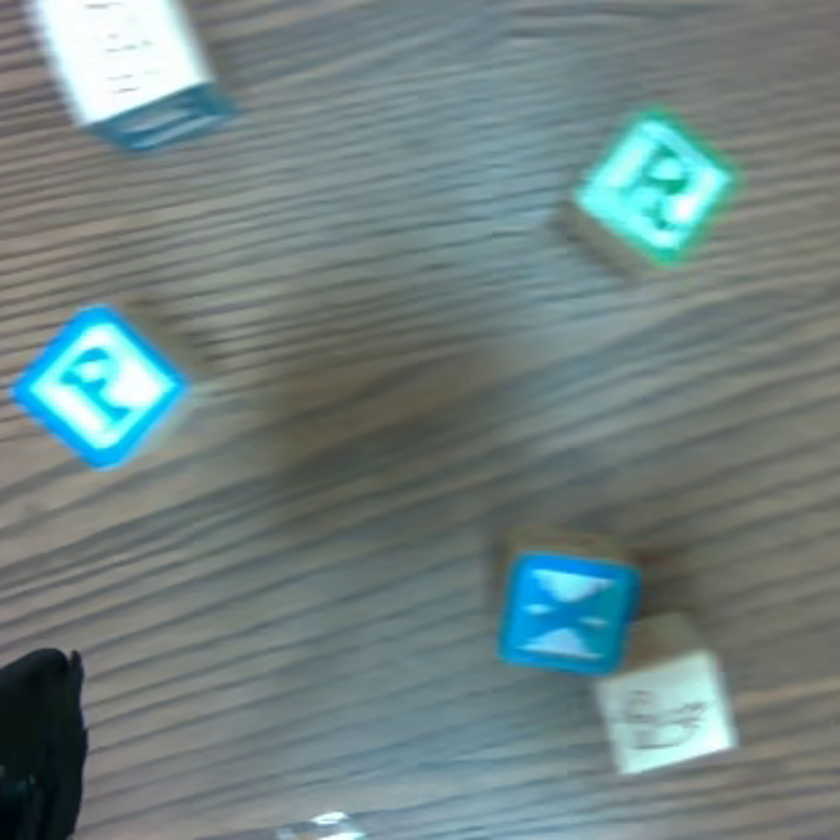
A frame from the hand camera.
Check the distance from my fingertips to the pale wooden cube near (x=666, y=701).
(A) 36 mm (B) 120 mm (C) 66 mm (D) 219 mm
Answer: B
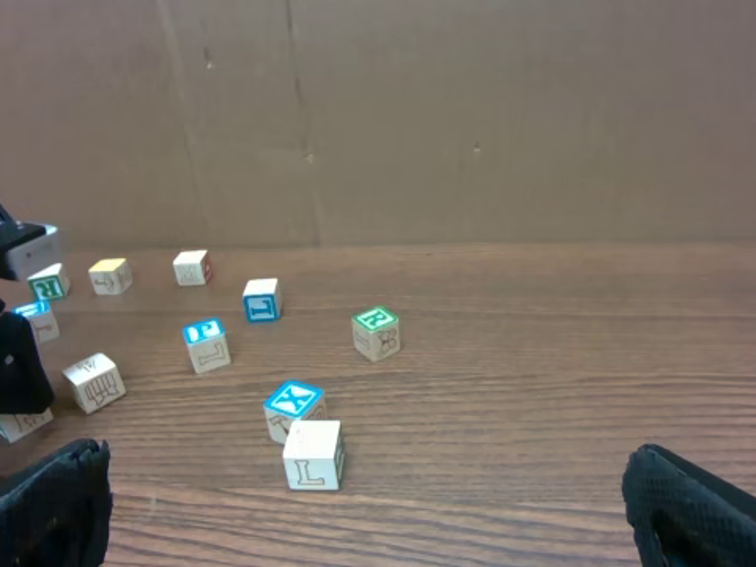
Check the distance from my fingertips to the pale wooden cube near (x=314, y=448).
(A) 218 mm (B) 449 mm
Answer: A
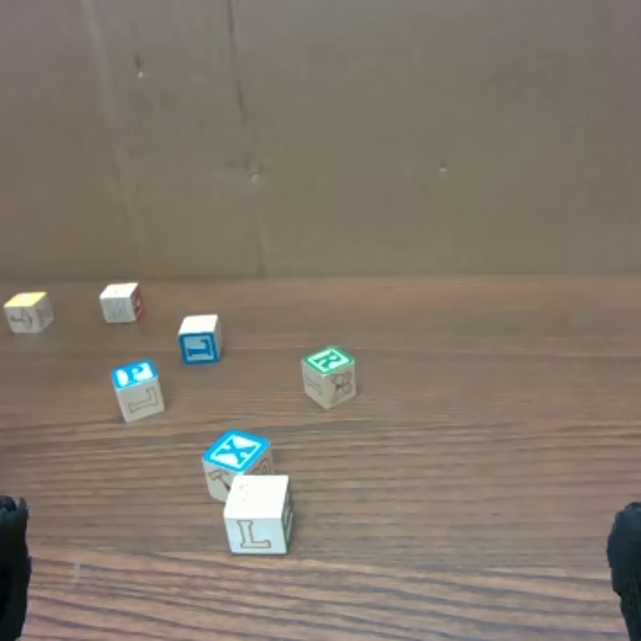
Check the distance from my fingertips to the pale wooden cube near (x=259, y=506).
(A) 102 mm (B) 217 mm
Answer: B
